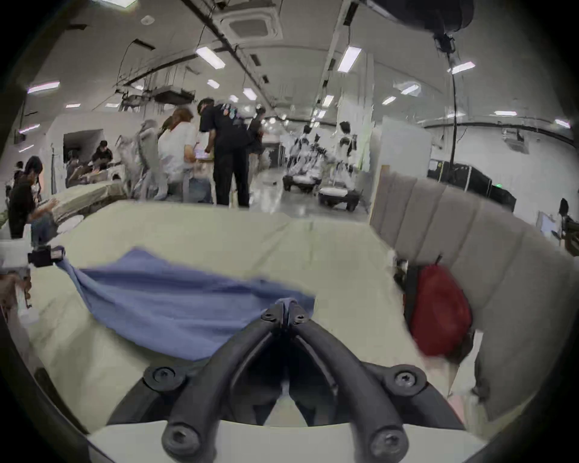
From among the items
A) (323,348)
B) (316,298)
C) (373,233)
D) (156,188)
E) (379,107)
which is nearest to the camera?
(323,348)

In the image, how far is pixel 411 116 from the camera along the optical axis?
4.604 metres

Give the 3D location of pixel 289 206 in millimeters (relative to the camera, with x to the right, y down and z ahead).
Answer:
(-5, -412, 2803)

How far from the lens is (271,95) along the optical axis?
19.324 feet

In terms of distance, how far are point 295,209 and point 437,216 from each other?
233.2cm

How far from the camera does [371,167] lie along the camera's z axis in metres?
2.895

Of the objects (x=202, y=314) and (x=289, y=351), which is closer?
(x=289, y=351)

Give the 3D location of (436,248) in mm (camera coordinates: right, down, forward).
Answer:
(471, 55, 417)

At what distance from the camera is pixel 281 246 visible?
0.650 meters

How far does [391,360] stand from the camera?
0.250 metres

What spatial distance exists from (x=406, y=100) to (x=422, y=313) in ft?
25.462

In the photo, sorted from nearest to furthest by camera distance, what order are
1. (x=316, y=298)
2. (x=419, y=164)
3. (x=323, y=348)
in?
(x=323, y=348)
(x=316, y=298)
(x=419, y=164)

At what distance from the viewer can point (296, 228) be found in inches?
32.02

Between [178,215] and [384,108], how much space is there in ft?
23.404

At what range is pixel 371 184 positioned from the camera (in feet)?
9.480

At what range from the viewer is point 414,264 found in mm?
378

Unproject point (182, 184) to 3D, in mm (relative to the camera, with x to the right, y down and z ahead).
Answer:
(-844, -370, 1151)

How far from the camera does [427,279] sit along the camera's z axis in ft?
1.071

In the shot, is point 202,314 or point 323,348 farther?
point 202,314

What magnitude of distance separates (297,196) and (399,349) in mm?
3294

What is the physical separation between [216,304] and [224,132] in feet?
4.796

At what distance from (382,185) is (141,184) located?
1.696m

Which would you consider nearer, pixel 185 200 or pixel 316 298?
pixel 316 298
